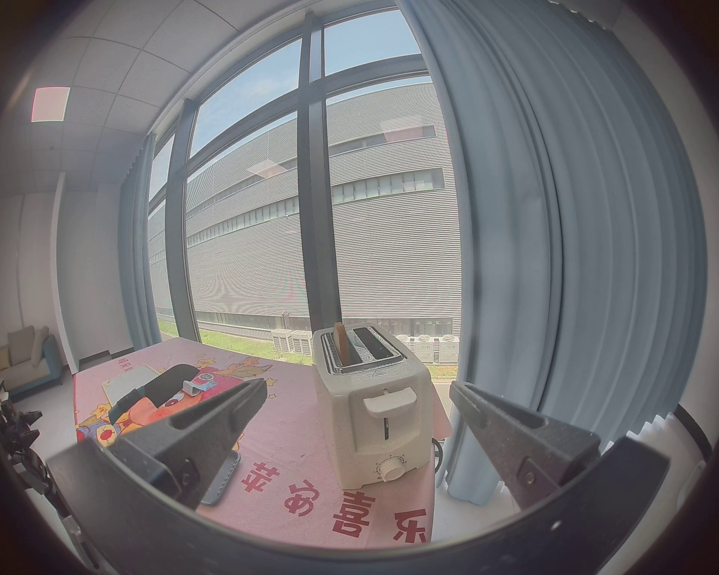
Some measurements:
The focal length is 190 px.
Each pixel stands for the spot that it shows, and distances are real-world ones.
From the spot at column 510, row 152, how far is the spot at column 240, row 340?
The Euclidean distance from the spot at column 510, row 152 to the spot at column 240, row 340 measures 61.7 inches.
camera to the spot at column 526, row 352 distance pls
The spot at column 526, row 352 sits 16.3 inches from the camera.
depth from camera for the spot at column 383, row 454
From the lens, the spot at column 383, row 454 is about 7.0 inches away.
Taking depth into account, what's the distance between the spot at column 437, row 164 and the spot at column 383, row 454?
Straight-line distance, the spot at column 437, row 164 to the spot at column 383, row 454: 31.6 inches.
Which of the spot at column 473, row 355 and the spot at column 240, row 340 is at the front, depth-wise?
Between the spot at column 473, row 355 and the spot at column 240, row 340, the one more in the foreground is the spot at column 473, row 355.
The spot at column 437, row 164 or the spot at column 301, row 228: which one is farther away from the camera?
Ranking the spot at column 437, row 164 and the spot at column 301, row 228 by depth, the farther comes out as the spot at column 301, row 228.
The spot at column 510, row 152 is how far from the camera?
The range from the camera to the spot at column 510, row 152 is 14.5 inches.
